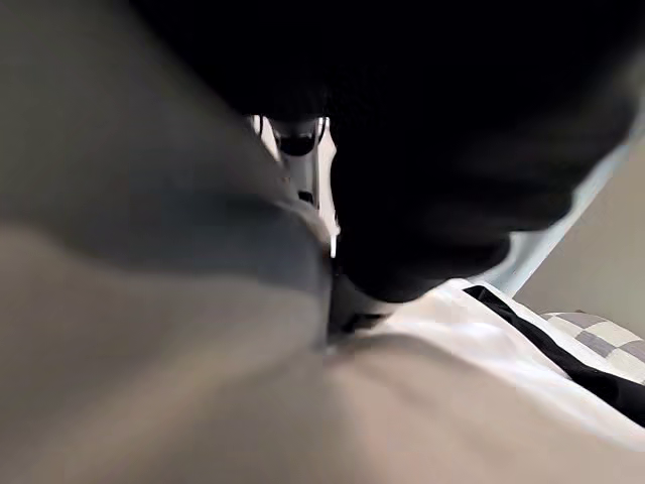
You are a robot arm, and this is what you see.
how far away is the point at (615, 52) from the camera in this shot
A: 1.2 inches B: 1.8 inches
B
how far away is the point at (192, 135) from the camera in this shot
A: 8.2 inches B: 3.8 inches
B
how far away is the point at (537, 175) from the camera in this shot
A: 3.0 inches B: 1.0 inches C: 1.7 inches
A
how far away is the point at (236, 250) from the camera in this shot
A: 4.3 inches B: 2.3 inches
A
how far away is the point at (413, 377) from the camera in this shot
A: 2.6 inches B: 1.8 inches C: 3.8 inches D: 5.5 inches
D
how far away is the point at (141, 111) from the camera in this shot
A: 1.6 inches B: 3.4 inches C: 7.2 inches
B
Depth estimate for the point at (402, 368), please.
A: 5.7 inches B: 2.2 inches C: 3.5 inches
A
